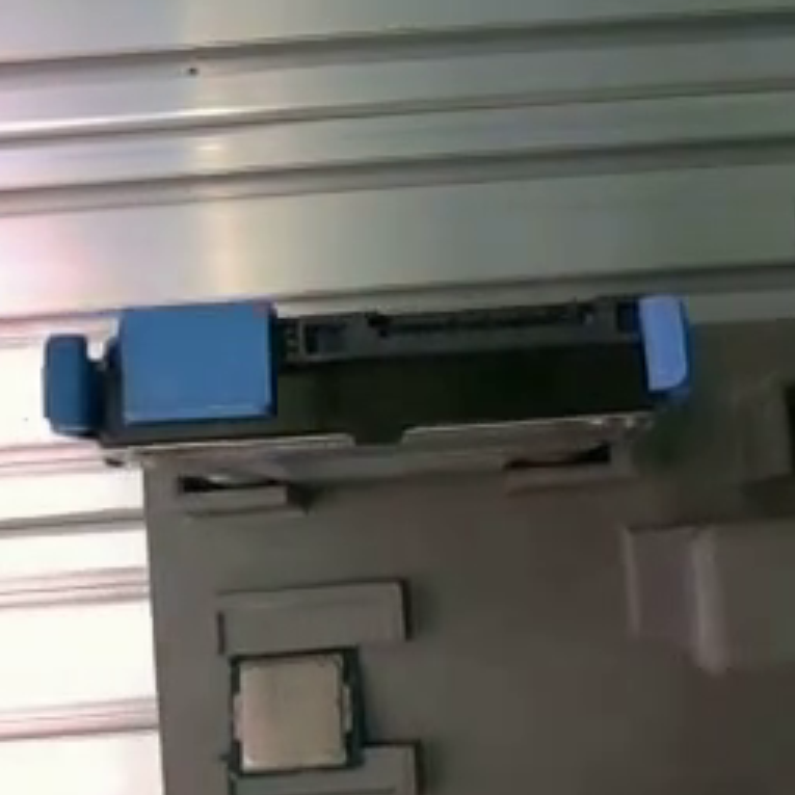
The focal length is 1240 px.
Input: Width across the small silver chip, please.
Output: 3.4 centimetres
